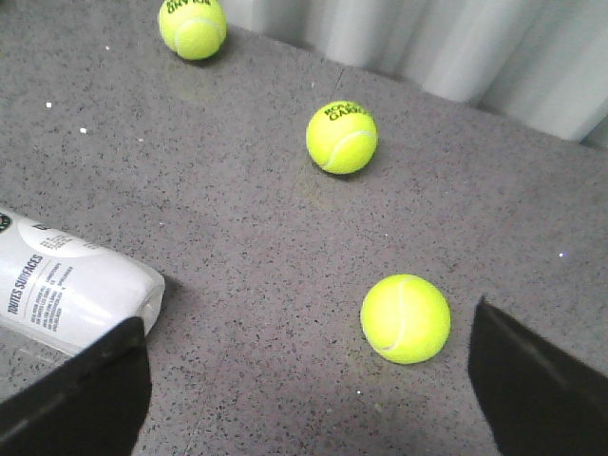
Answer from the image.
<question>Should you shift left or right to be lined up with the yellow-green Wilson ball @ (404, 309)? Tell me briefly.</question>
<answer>Going by the photo, right.</answer>
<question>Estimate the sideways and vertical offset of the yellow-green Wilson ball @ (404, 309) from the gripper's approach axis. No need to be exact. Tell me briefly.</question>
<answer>You'd move 7 centimeters right and 11 centimeters down.</answer>
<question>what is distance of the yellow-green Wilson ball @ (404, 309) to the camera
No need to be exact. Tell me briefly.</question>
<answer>Maybe 34 centimeters.</answer>
